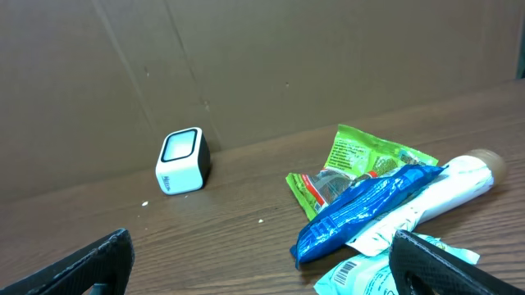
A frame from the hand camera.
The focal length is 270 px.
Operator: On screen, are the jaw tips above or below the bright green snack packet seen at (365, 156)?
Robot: In the picture, the jaw tips are below the bright green snack packet seen at (365, 156).
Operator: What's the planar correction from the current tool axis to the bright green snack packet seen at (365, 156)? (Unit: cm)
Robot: Aligning the claw with the bright green snack packet seen at (365, 156) in the end effector's frame takes 15.1 centimeters to the right and 10.2 centimeters down.
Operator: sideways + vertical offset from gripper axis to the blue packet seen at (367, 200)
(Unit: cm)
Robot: Aligning the claw with the blue packet seen at (367, 200) in the gripper's own frame takes 11.5 centimeters to the right and 10.2 centimeters down.
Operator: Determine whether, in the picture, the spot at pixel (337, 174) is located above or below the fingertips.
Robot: The spot at pixel (337, 174) appears above the fingertips in the picture.
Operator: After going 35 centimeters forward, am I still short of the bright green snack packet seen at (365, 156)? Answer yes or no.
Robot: No.
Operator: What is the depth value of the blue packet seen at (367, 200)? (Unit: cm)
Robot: Roughly 28.8 centimeters from the viewpoint.
